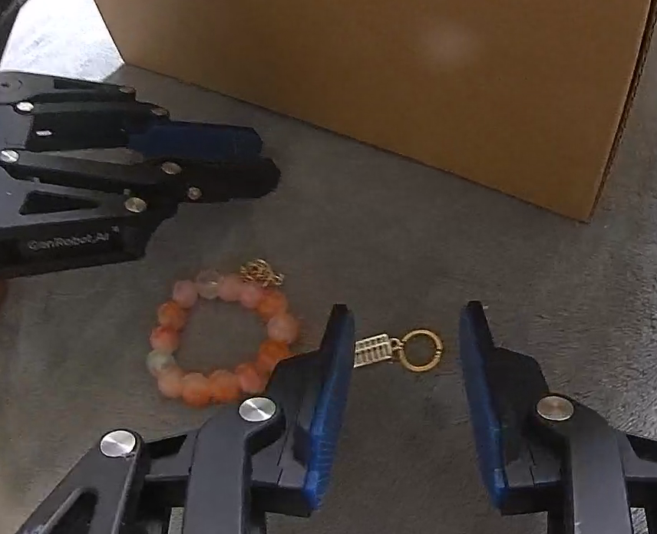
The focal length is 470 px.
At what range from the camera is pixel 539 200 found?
14.6 centimetres

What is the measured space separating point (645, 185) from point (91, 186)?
193 mm

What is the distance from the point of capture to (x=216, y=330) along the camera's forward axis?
155 millimetres

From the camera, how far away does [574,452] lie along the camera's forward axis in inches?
2.58

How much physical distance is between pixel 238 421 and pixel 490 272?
94mm

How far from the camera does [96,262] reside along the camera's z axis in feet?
0.43

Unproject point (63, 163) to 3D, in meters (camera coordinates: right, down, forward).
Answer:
(-0.090, -0.030, 0.137)

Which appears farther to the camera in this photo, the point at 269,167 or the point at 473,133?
the point at 269,167

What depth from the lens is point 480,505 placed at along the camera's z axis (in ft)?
0.35

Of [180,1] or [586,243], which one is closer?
[586,243]

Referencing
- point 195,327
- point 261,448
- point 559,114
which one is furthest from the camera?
point 195,327

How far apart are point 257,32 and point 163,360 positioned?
122mm

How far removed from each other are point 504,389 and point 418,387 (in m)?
0.04

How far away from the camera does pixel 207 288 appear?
0.16 m

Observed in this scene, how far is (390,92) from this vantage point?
5.78 inches

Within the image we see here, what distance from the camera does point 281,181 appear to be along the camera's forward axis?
0.607 ft

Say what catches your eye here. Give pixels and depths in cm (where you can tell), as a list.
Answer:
- open cardboard box (400, 40): 12.4 cm
- gold chain (262, 274)
- ring (404, 351)
- orange beaded bracelet (223, 347)

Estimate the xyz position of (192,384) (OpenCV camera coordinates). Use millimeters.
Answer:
(-43, 37, 141)
